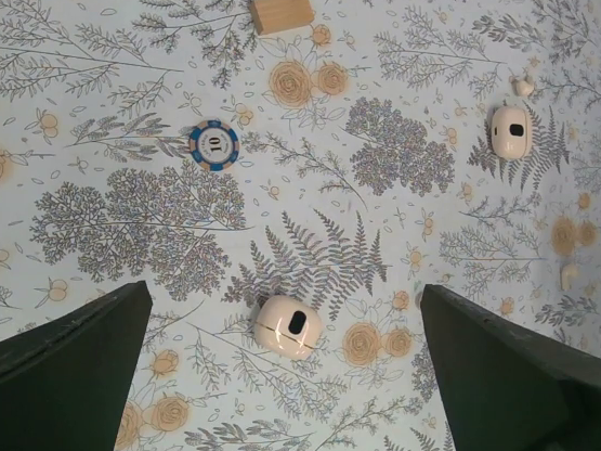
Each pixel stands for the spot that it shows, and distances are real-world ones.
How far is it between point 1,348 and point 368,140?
1.239ft

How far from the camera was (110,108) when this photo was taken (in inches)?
13.33

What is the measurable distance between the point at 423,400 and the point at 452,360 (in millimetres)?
362

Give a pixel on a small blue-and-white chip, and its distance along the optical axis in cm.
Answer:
(213, 145), 36.9 cm

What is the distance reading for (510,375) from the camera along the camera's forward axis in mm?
91

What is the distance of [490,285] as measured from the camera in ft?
1.607

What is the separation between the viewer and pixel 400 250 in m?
0.442

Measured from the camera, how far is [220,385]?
36.6 centimetres

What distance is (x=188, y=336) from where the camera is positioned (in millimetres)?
357

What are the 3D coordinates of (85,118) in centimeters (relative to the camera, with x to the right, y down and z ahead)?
(-15.5, -7.7, 33.1)

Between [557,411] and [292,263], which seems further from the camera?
[292,263]

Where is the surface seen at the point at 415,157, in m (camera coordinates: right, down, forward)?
(0.111, -0.065, 0.454)

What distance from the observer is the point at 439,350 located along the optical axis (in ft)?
0.440

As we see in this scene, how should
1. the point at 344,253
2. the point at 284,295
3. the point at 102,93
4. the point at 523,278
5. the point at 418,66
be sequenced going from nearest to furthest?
the point at 102,93 → the point at 284,295 → the point at 344,253 → the point at 418,66 → the point at 523,278

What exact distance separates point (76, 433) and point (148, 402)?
0.882ft

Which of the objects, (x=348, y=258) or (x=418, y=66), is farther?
(x=418, y=66)

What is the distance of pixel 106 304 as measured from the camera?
0.388ft

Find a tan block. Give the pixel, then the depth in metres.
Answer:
[282,13], 0.391 metres

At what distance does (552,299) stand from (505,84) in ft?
0.808
